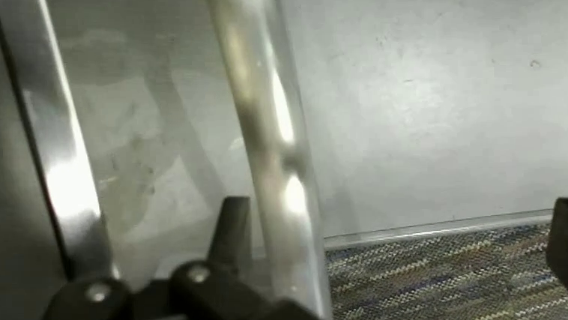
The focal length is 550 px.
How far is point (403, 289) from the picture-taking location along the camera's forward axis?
1.066 metres

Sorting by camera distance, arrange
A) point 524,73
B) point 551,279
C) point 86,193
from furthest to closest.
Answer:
point 551,279, point 524,73, point 86,193

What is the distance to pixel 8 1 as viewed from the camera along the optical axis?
6.20 inches

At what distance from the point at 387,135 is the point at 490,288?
1.211ft

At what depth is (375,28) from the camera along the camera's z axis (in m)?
0.935

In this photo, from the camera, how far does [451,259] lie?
1.042 metres

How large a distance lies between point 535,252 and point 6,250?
3.439 feet

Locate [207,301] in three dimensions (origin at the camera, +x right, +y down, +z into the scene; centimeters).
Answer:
(-1.5, 2.8, 10.8)

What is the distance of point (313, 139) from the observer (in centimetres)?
99.8

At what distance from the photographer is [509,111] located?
0.956 m

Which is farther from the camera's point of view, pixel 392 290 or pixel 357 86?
pixel 392 290

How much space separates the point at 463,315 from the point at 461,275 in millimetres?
88

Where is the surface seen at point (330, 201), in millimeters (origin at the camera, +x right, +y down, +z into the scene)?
(87, 77, 1028)

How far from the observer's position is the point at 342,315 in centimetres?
108.9

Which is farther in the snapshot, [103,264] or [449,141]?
[449,141]

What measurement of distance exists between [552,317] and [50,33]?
1131 millimetres

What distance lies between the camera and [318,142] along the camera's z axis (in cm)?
99.8

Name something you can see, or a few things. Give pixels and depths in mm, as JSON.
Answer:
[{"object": "handle", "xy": [259, 88], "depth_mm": 195}]
